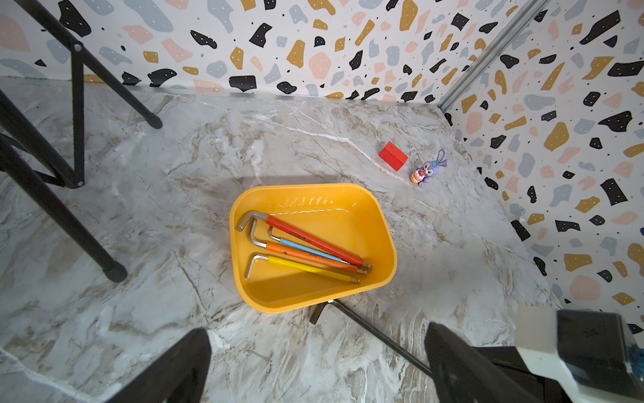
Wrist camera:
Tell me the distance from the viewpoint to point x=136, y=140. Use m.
0.358 m
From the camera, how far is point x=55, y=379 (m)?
0.229 m
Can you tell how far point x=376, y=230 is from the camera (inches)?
14.9 in
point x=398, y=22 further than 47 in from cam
No
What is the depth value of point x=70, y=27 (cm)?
33.1 cm
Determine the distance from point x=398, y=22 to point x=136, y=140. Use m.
0.553 m
